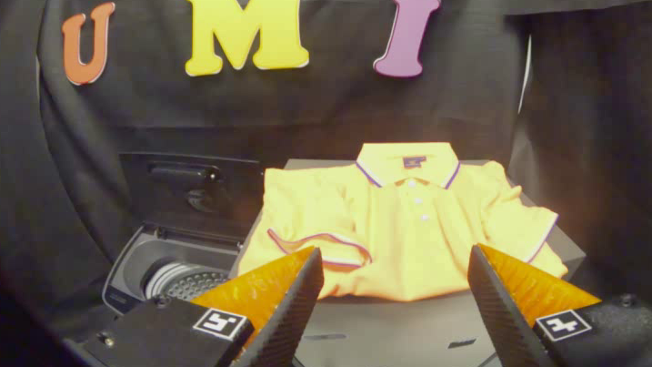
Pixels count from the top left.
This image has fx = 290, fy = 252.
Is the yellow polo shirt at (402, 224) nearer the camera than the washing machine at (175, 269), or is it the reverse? yellow polo shirt
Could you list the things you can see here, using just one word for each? Shirt, letters, curtain, gripper, washer, lid, table.
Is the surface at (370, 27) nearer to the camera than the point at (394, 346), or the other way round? point at (394, 346)
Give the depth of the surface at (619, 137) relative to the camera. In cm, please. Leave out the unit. 35.7
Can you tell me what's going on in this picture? Two gripper jaws with orange inner faces reach toward a yellow polo shirt laid on a grey surface, with an open-lidded machine to the left and colourful letters on a black cloth behind.
